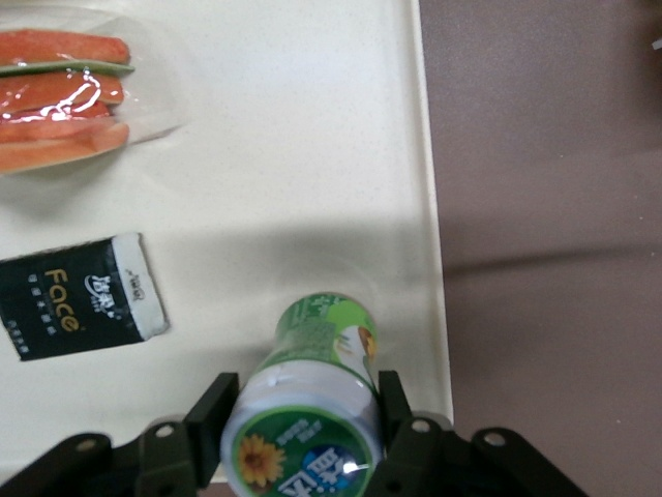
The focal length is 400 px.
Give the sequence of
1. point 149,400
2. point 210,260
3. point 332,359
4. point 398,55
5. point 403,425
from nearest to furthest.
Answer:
point 403,425, point 332,359, point 398,55, point 210,260, point 149,400

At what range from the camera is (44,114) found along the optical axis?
0.161 m

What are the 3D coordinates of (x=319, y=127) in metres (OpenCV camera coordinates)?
(-0.008, -0.058, 0.190)

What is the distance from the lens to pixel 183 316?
0.716ft

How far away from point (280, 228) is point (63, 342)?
12.3cm

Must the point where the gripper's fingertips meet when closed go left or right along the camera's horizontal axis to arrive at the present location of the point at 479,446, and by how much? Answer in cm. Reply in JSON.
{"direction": "right", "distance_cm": 4.5}

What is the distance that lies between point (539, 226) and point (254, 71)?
154 mm

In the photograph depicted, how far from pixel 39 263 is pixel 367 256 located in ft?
0.522

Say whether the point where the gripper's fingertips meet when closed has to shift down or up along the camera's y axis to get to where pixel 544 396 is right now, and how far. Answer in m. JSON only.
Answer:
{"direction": "down", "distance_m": 0.024}

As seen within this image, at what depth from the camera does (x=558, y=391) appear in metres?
0.206

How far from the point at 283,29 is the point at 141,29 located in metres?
0.070

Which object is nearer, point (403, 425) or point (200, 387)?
point (403, 425)

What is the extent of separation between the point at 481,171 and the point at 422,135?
0.033 metres

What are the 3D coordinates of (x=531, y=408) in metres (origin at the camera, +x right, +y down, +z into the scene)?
(0.103, 0.084, 0.209)

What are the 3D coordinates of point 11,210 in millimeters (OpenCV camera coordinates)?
(-178, -21, 217)

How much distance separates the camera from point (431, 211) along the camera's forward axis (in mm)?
193

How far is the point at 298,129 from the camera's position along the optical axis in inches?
7.54

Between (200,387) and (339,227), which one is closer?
(339,227)

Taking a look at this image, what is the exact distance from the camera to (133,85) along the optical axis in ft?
0.638

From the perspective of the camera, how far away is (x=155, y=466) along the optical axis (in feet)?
0.289

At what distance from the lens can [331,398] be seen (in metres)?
0.121

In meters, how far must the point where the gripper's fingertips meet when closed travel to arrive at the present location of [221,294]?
0.083

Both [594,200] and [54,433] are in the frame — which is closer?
[594,200]

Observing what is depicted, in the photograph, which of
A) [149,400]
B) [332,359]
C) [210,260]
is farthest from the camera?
[149,400]

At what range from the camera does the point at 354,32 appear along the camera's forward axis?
7.09 inches

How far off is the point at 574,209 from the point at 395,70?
0.106m

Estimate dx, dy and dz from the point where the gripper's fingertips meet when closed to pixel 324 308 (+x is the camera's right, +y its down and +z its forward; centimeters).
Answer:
(0.4, -2.6, 3.3)
